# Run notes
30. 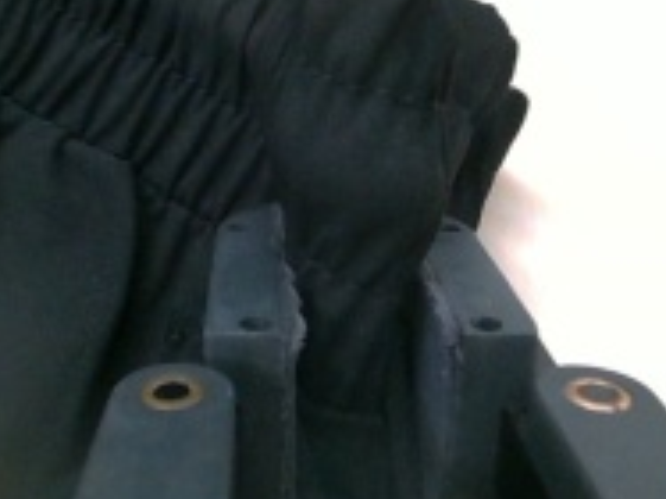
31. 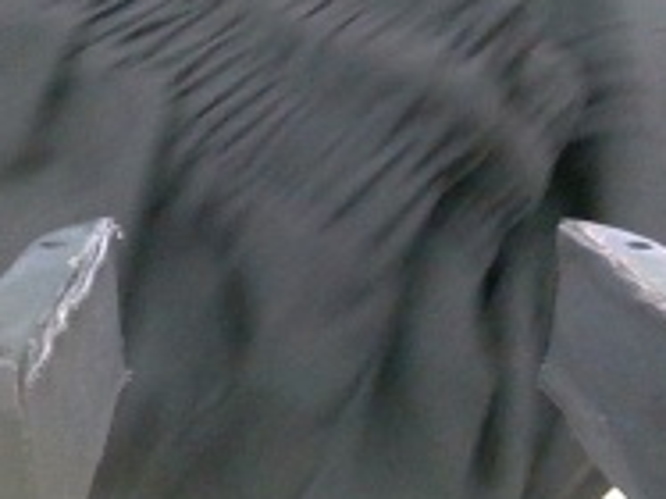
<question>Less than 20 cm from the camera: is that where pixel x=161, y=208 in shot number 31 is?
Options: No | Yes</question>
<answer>Yes</answer>
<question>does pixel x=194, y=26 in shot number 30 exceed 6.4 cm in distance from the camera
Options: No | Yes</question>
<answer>Yes</answer>
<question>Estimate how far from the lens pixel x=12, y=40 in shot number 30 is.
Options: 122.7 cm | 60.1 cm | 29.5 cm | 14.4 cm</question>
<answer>14.4 cm</answer>
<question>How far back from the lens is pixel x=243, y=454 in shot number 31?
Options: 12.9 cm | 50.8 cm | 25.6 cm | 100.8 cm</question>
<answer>12.9 cm</answer>
